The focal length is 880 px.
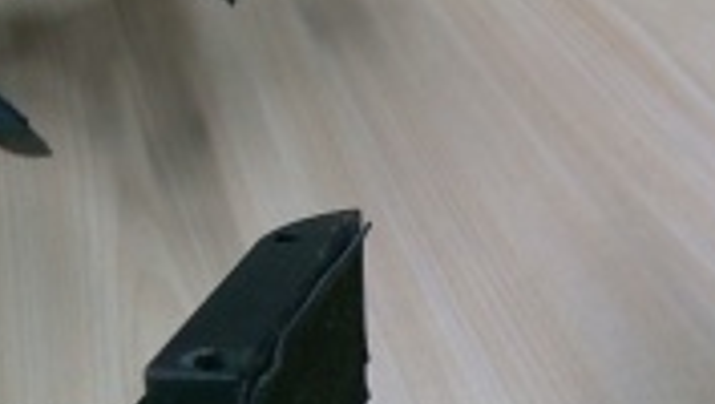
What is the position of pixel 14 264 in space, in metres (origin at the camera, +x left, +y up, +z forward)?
(0.108, -0.020, 0.309)

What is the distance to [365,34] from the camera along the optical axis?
29.7cm

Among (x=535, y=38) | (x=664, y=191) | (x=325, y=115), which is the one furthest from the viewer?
(x=325, y=115)

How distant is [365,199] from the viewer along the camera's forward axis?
25.3 cm

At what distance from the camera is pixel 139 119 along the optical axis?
0.327m

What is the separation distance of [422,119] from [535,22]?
46 mm

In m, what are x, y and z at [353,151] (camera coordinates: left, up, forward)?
(0.000, 0.015, 0.267)

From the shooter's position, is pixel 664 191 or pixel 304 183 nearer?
pixel 664 191

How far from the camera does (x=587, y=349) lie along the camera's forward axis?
0.194m

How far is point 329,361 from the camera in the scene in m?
0.088

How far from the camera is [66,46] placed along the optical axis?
1.238 ft

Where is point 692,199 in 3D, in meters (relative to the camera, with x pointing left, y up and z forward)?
(-0.081, 0.001, 0.202)

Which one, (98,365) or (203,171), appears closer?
(98,365)

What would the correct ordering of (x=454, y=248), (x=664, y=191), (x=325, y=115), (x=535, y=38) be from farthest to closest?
(x=325, y=115)
(x=535, y=38)
(x=454, y=248)
(x=664, y=191)

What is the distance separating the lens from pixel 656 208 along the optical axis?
20.6 centimetres

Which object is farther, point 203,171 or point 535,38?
point 203,171

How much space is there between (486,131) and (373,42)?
0.063 meters

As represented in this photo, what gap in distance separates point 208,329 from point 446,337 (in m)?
0.142

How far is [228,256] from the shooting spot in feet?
0.872

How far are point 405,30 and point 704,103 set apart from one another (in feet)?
0.351

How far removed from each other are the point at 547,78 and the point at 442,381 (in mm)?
94

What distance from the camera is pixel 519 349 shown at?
0.203 metres

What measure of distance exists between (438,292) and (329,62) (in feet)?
0.346
